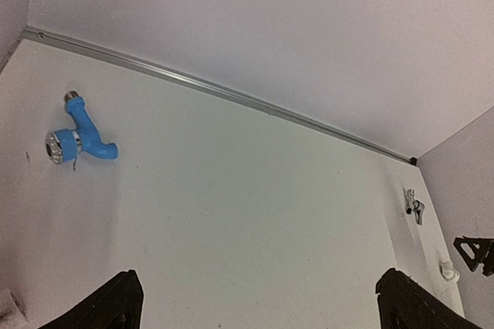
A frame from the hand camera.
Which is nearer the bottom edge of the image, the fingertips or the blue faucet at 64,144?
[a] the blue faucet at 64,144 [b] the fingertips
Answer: b
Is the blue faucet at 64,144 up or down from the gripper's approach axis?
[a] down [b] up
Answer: a
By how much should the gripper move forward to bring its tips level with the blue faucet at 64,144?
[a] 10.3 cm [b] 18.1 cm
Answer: b
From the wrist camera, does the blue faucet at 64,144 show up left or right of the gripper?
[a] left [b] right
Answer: a
